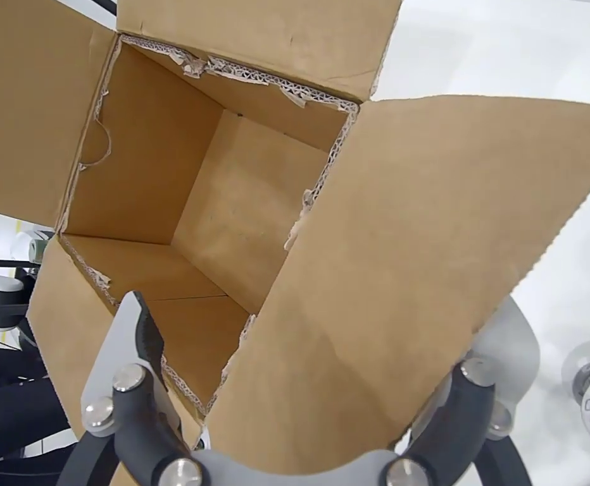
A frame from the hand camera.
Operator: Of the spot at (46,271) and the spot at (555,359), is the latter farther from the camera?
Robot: No
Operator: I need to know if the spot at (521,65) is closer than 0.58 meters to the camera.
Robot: Yes
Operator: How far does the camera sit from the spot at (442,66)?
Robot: I'd say 0.300 meters.
